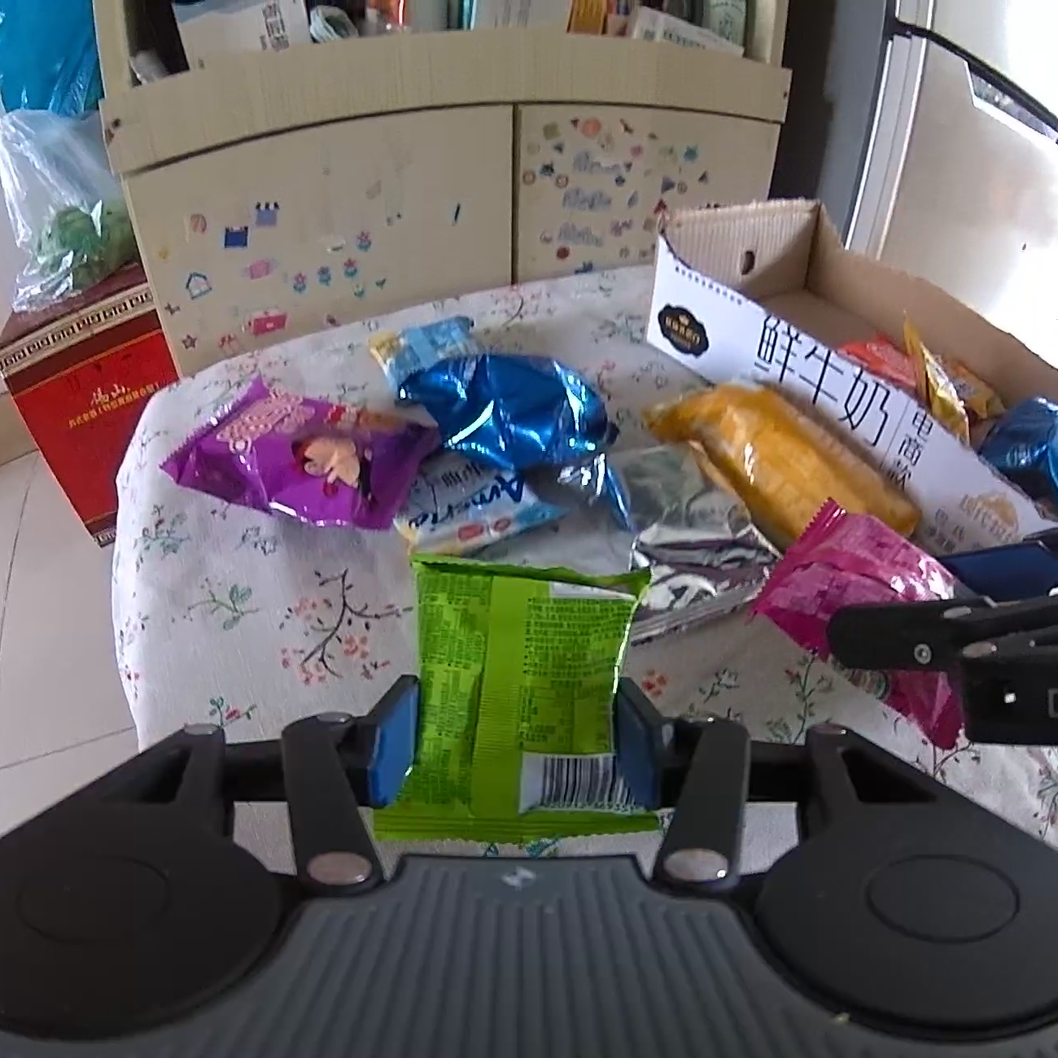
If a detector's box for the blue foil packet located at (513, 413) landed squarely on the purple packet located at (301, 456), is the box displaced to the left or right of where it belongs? Left.
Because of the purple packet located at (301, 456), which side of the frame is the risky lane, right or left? Left.
